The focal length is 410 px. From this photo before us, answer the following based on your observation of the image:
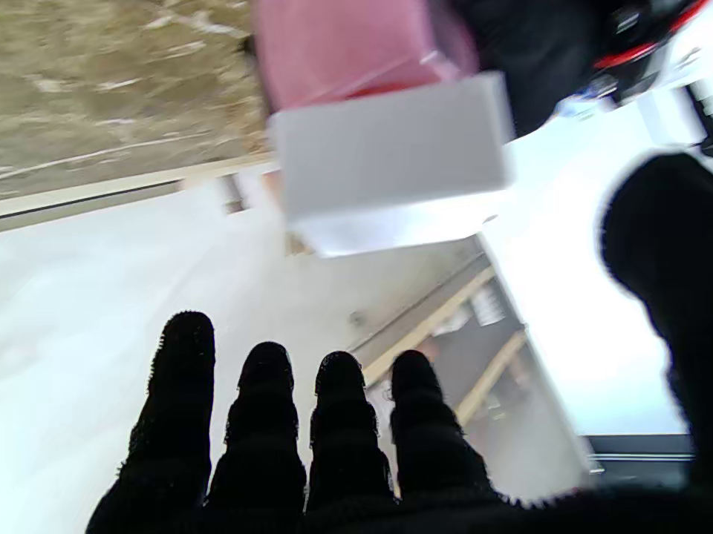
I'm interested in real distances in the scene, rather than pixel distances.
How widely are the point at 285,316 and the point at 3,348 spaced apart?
374 mm

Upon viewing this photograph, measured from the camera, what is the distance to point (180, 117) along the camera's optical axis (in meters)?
0.418

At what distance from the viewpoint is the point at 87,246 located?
54.2cm

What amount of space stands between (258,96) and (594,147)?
123.7 centimetres

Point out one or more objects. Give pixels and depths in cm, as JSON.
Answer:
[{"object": "white cap", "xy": [391, 159], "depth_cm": 10.7}]

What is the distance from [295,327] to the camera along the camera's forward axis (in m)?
0.711

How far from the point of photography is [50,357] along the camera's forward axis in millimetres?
487

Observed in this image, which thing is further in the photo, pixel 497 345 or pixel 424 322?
pixel 497 345

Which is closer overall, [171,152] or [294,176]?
[294,176]

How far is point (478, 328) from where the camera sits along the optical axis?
3.443 feet

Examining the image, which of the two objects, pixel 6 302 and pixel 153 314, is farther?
pixel 153 314

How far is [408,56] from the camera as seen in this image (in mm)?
104

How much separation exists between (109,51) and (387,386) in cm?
68.3

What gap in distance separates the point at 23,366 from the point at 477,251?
1020 mm

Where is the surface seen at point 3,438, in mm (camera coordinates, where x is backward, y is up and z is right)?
(-440, -190, -389)

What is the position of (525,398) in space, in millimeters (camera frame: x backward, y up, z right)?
(-1092, -355, 455)

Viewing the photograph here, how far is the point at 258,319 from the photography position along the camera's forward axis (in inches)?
26.41

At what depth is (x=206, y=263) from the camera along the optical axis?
2.109 feet
